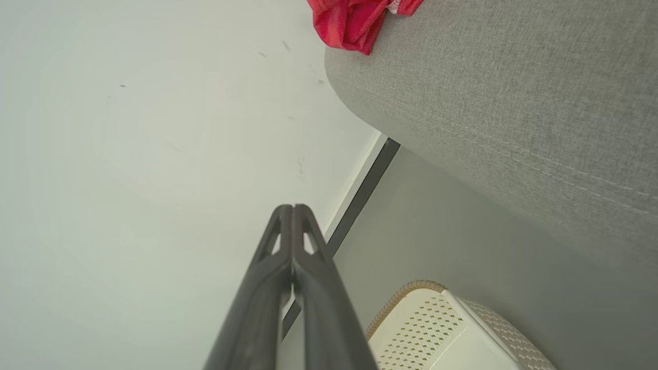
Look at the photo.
Q: Is the spot at pixel (61, 47) less than 1000 millimetres from the camera? Yes or no?
A: yes
Q: So how much further back is the spot at pixel (370, 276) than the spot at pixel (505, 228), then? Don't use digits.
A: two hundred twenty-three millimetres
Q: The spot at pixel (227, 55) vs the spot at pixel (154, 316): is the first one nearer the camera? Yes or no?
A: yes
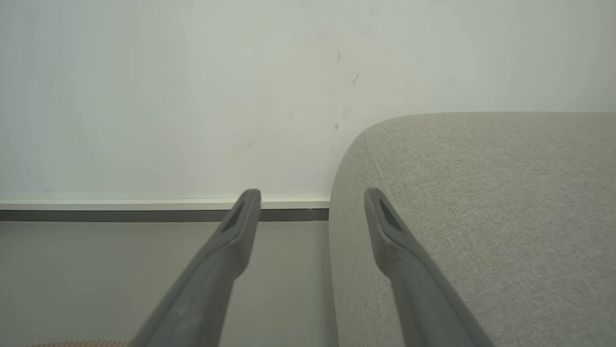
Q: Is the pale wall at (192, 82) less than 800 millimetres from the camera? Yes or no?
A: yes
Q: So how much further back is the dark baseboard at (85, 213) than the spot at pixel (257, 137), then? Don't use digits.
A: one hundred seven millimetres
Q: The spot at pixel (437, 130) vs the spot at pixel (175, 271): is the first one nearer the camera? Yes or no?
A: yes
